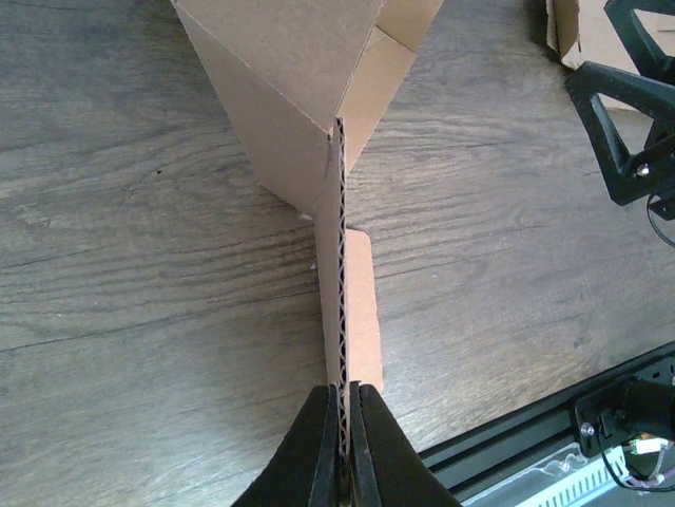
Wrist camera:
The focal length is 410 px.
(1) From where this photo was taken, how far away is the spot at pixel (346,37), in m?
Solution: 0.110 metres
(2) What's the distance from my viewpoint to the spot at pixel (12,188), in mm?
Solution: 299 millimetres
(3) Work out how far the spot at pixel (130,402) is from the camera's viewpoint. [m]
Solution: 0.316 metres
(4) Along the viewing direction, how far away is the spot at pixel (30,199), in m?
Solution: 0.303 metres
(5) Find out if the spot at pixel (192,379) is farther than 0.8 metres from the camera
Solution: no
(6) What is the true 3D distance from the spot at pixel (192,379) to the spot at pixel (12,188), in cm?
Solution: 19.5 centimetres
